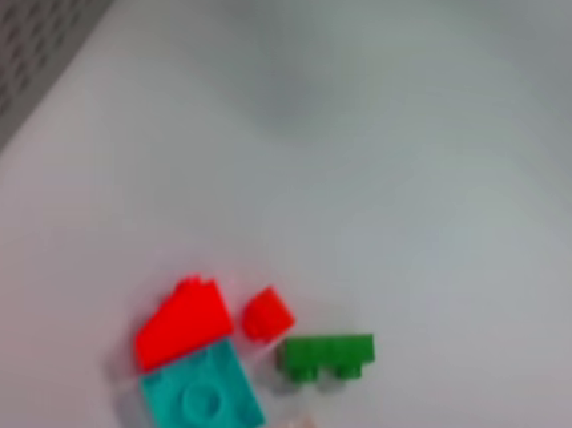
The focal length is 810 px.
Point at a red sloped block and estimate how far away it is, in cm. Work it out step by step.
Pixel: (190, 319)
Endpoints: (134, 340), (222, 300)
Apparent size = sqrt((222 - 134)^2 + (340 - 300)^2) = 97 px
Real size: about 3.1 cm
Distance = focal length * real size / apparent size = 810 * 3.1 / 97 = 25.9 cm
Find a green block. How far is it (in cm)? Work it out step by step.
Pixel: (303, 354)
Endpoints: (277, 360), (374, 358)
Apparent size = sqrt((374 - 277)^2 + (360 - 358)^2) = 97 px
Real size: about 3.3 cm
Distance = focal length * real size / apparent size = 810 * 3.3 / 97 = 27.6 cm
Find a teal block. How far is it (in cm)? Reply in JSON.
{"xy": [200, 396], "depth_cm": 26.5}
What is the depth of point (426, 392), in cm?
29.4
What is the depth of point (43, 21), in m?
0.254
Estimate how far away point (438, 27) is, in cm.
37.0
